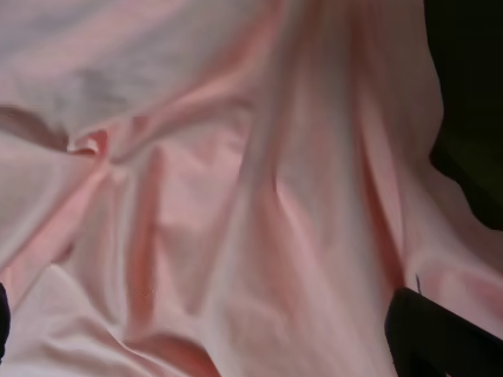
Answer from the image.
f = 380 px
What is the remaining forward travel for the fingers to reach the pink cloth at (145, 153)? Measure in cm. 11.4 centimeters
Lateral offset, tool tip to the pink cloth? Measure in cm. left by 2.8 centimeters
